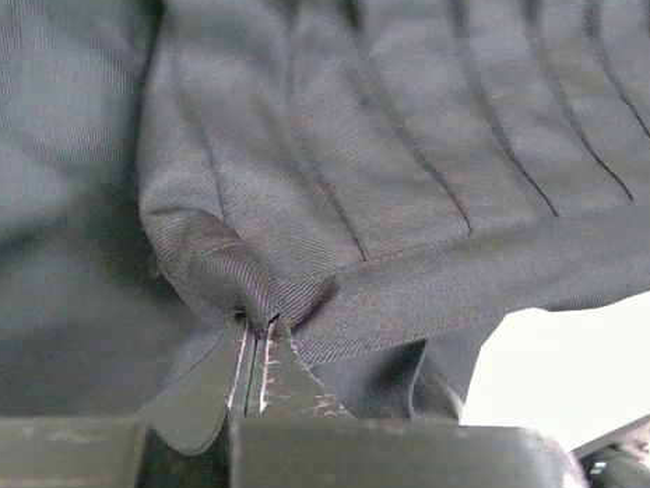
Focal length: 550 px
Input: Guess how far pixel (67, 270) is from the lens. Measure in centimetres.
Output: 17.8
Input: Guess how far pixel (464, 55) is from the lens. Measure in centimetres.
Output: 26.8
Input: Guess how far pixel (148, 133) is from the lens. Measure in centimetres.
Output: 17.9
